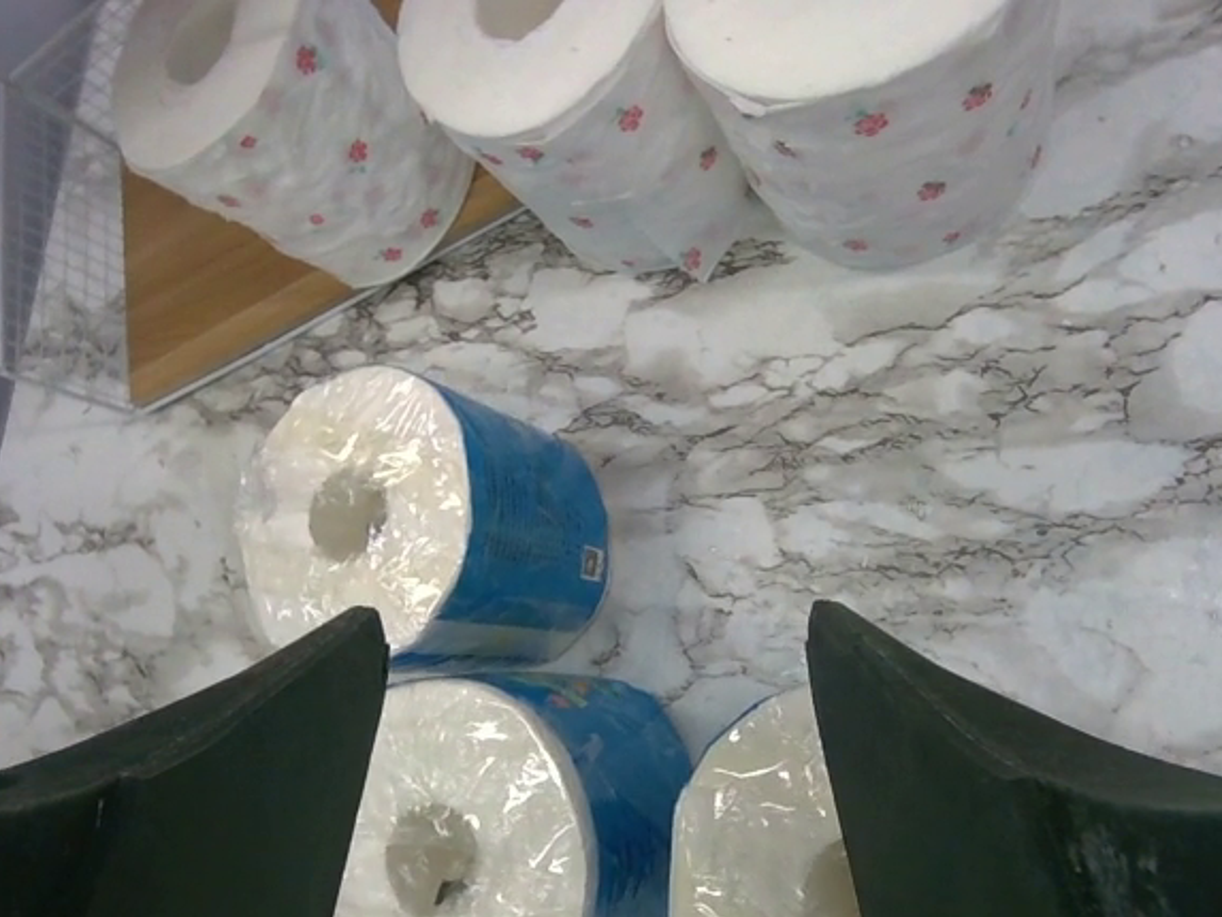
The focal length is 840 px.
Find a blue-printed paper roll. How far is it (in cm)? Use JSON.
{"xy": [399, 500], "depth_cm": 28.2}
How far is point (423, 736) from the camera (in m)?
0.263
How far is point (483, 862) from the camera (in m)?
0.246
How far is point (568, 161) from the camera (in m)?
0.285
